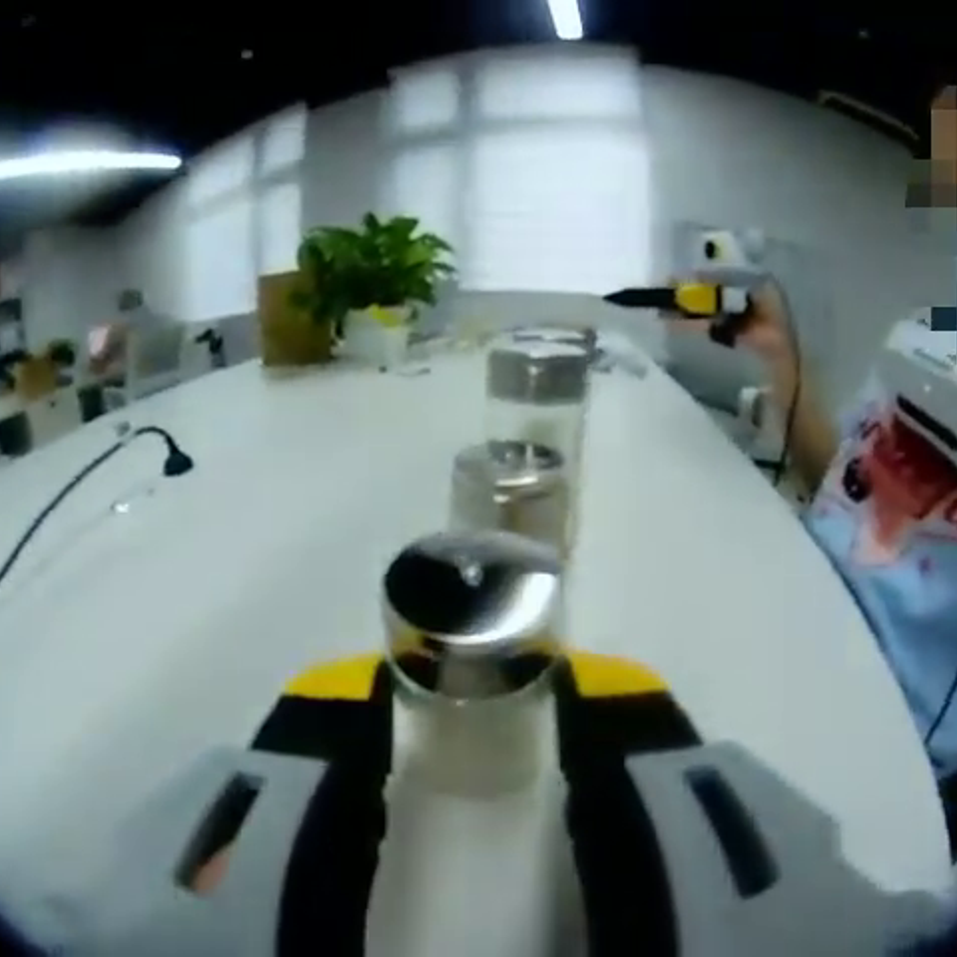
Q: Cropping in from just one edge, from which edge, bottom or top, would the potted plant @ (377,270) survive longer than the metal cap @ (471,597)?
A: Bottom.
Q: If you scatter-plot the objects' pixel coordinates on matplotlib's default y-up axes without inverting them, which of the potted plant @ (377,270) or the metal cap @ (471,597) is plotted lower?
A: The potted plant.
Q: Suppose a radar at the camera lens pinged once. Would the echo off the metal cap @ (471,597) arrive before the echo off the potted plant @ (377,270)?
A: Yes.
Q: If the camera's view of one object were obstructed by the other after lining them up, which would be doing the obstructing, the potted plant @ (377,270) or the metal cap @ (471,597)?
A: The metal cap.
